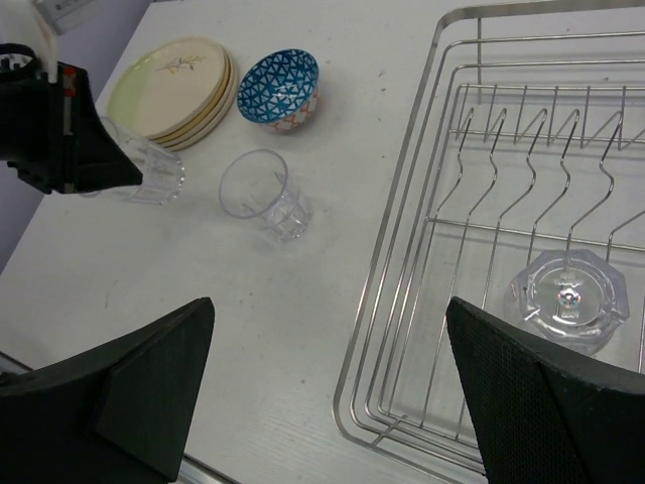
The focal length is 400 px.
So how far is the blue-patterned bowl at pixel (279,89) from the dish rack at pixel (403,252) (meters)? roughly 0.299 metres
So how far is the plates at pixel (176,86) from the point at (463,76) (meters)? roughly 0.422 metres
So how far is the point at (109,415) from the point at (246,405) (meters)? roughly 0.371 metres
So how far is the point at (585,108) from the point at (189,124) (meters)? roughly 0.498 metres
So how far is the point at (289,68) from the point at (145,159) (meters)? roughly 0.244 metres
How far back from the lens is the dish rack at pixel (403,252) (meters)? roughly 0.426 metres
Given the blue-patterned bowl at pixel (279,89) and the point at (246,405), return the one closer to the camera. the point at (246,405)
